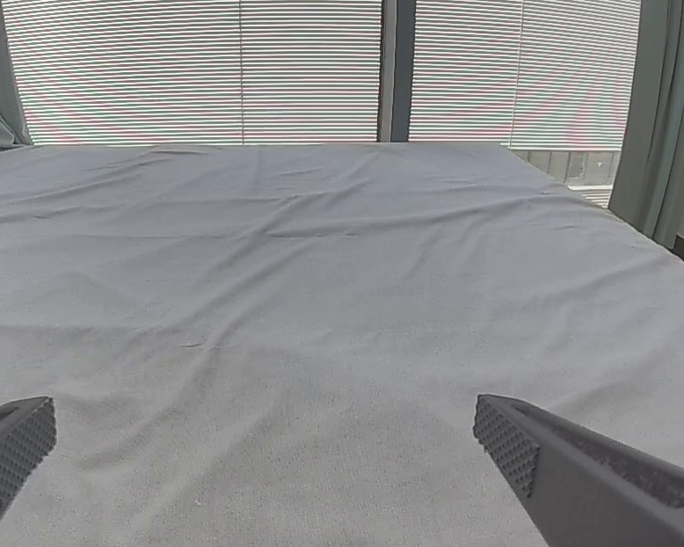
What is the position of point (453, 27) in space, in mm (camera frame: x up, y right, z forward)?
(778, 388, 1344)

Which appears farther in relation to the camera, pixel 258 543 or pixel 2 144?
pixel 2 144

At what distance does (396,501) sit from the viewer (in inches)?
14.97

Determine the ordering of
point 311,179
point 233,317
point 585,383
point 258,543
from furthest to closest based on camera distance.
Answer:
point 311,179 → point 233,317 → point 585,383 → point 258,543

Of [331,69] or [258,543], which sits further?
[331,69]

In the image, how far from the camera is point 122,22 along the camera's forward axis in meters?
1.214

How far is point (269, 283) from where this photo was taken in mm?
668

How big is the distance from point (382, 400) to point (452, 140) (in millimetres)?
1246

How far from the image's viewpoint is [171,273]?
66.8 cm

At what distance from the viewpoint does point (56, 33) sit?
117.1 centimetres

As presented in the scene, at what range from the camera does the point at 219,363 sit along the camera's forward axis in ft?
1.676

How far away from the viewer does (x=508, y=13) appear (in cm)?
134.6

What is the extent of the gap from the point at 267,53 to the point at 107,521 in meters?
1.409

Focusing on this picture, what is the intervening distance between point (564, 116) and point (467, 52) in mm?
464

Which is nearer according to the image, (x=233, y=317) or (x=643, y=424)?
(x=643, y=424)

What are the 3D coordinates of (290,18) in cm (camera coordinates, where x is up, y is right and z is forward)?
(83.1, -15.2, 134.0)

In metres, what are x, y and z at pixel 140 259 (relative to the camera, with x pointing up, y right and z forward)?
(0.014, -0.324, 0.695)

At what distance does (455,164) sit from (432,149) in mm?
160

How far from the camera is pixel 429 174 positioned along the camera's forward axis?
1.163 m

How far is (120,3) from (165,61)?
252 mm

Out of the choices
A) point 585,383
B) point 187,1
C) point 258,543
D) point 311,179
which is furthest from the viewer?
point 187,1

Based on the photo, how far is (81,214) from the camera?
0.825 meters

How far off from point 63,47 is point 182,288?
1.162 m
